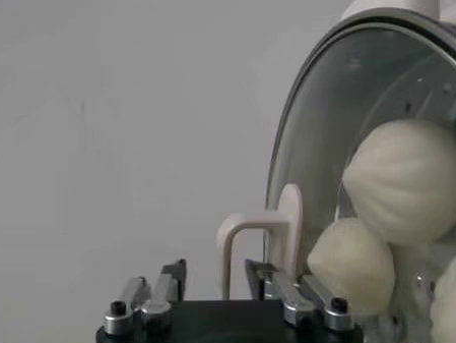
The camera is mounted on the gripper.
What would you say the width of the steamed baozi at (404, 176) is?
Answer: 6.8 cm.
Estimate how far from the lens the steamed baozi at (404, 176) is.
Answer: 18.4 cm.
